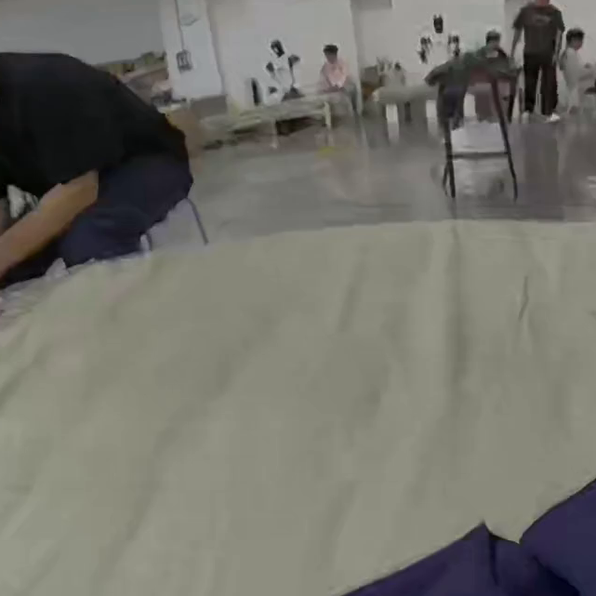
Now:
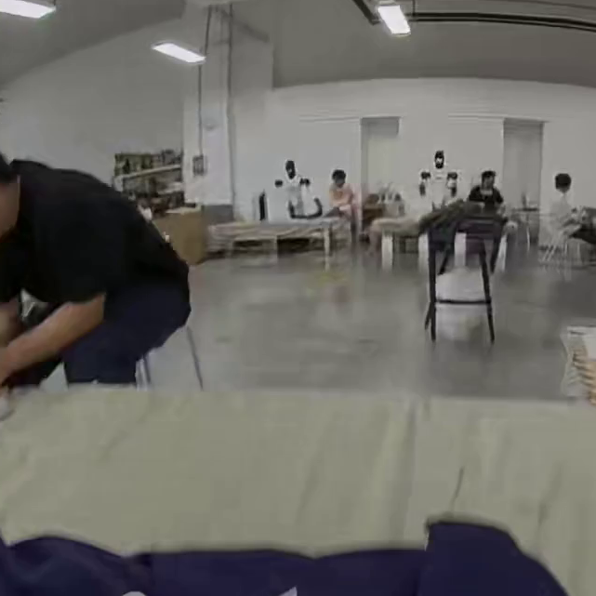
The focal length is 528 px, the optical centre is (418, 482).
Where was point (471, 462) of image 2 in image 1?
[535, 272]
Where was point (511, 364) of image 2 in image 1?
[538, 219]
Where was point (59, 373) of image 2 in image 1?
[58, 264]
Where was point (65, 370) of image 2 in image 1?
[63, 260]
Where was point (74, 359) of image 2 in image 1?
[71, 244]
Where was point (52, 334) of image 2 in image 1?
[43, 220]
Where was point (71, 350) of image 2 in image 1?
[66, 235]
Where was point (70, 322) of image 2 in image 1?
[61, 204]
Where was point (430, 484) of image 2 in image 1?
[493, 299]
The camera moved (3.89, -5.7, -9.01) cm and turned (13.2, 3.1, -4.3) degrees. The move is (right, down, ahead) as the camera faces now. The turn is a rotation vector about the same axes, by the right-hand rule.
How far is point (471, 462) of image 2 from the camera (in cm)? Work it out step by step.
Match in image 1: (535, 272)
Lens distortion: too large to triangulate
Depth by eye ≈ 65.0 cm
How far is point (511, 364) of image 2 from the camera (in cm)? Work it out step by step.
Match in image 1: (538, 219)
Lens distortion: too large to triangulate
Depth by eye ≈ 265.6 cm
